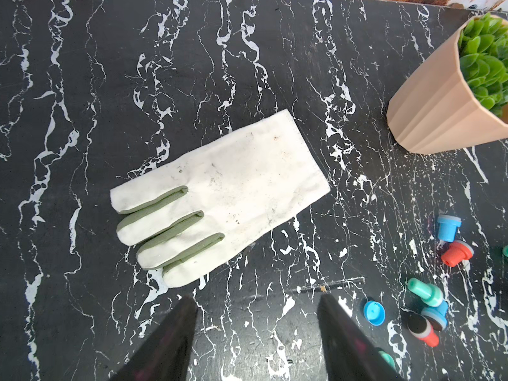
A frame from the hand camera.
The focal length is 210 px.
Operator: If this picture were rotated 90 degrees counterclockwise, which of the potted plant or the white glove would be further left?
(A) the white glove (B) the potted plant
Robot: (B)
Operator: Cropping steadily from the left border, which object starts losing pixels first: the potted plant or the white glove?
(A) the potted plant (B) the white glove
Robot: (B)
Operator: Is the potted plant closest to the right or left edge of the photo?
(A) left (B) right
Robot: (B)
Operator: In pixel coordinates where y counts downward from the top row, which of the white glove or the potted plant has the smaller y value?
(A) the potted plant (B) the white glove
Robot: (A)
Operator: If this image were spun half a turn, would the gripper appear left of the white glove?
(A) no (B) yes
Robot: (B)
